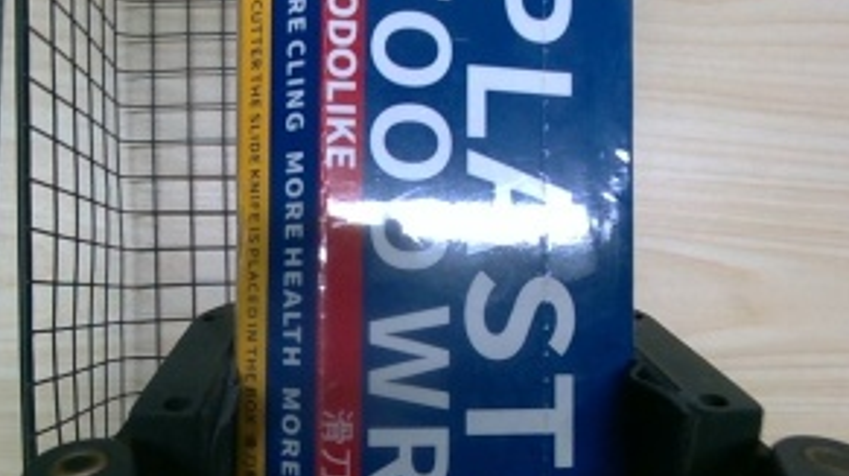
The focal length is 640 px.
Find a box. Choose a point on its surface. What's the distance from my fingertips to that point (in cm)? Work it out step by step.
Where the fingertips would meet: pixel (410, 349), depth: about 11.4 cm
Box: pixel (436, 328), depth: about 8.1 cm
Forward = object depth - fingertip depth = 8.1 - 11.4 = -3.3 cm
Right of the fingertips: about 0.1 cm
Down from the fingertips: about -0.5 cm
Distance = sqrt(forward^2 + right^2 + down^2) = sqrt((-3.3)^2 + 0.1^2 + (-0.5)^2) = 3.3 cm
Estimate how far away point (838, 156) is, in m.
0.244
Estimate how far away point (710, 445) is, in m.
0.072
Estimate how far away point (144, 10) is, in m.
0.226
